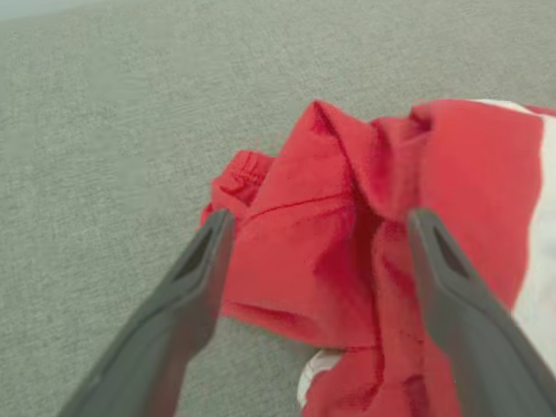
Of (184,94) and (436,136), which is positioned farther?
(184,94)

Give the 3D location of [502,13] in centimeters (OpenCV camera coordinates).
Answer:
(18.5, -16.1, 33.4)

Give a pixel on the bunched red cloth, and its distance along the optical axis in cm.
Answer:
[498, 228], 12.1 cm

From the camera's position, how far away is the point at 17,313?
19.2 cm

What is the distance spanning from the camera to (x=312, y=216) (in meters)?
0.148

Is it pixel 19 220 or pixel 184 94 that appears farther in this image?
pixel 184 94

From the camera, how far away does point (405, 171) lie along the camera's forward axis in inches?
5.43

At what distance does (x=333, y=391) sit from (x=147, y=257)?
109mm

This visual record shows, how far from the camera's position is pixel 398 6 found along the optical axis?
0.330 m

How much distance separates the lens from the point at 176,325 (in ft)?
0.260

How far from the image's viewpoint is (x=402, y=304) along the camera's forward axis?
0.139m

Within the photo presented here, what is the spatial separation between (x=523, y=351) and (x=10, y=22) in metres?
0.360

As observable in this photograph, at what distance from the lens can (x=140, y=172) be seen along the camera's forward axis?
232 millimetres

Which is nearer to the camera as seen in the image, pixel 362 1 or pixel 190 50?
pixel 190 50

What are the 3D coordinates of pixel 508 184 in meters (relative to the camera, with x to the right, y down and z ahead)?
(0.071, -0.008, 0.125)

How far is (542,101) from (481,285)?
0.262m

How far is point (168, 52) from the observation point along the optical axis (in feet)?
0.940

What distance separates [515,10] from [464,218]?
1.019ft
